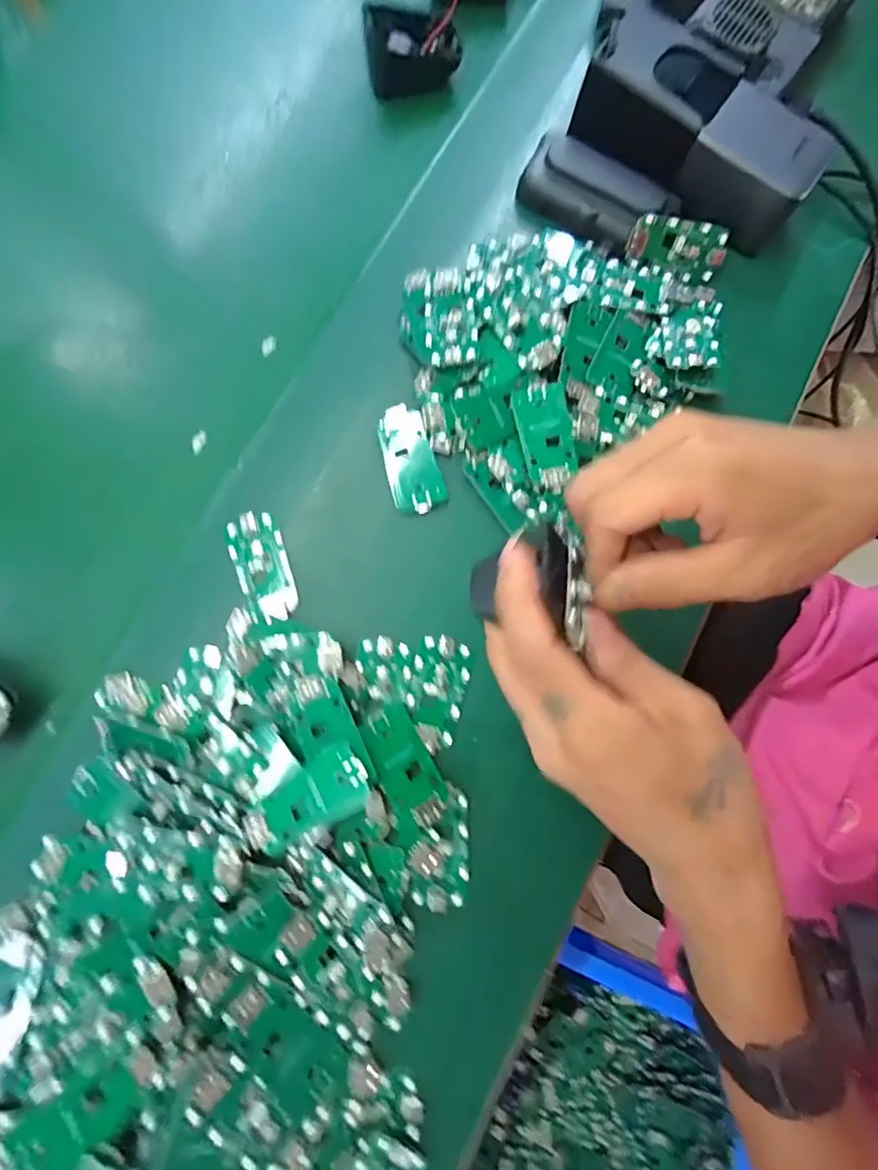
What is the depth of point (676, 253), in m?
0.35
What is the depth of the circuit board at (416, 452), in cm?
33.0
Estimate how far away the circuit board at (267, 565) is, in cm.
32.0
